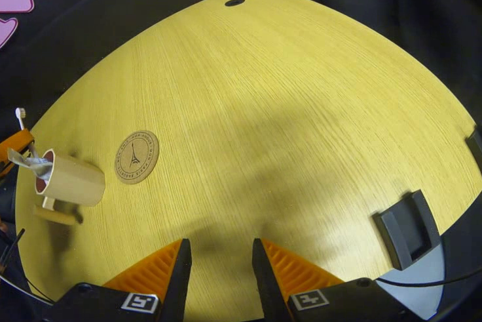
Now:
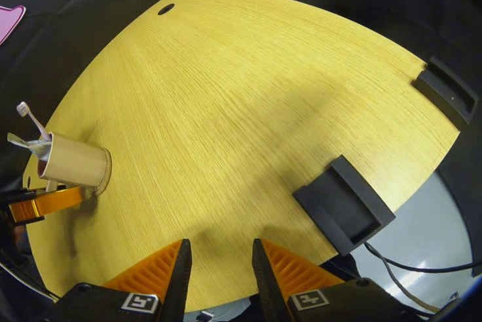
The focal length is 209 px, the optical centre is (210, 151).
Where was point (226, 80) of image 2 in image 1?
[319, 94]
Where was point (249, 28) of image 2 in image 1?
[340, 48]
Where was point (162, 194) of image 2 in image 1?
[229, 199]
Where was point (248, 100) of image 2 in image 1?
[342, 121]
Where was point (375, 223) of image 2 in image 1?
[426, 246]
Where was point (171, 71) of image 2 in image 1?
[251, 67]
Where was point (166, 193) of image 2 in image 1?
[234, 199]
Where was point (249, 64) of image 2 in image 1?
[343, 85]
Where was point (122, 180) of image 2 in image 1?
[172, 173]
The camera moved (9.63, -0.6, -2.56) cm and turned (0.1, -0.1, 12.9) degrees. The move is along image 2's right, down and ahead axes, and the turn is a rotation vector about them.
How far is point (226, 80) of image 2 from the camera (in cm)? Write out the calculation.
Match in image 1: (319, 94)
Lens distortion: too large to triangulate
Estimated depth ≈ 25.9 cm
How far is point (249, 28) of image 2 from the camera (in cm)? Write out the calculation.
Match in image 1: (340, 48)
Lens distortion: too large to triangulate
Estimated depth ≈ 27.1 cm
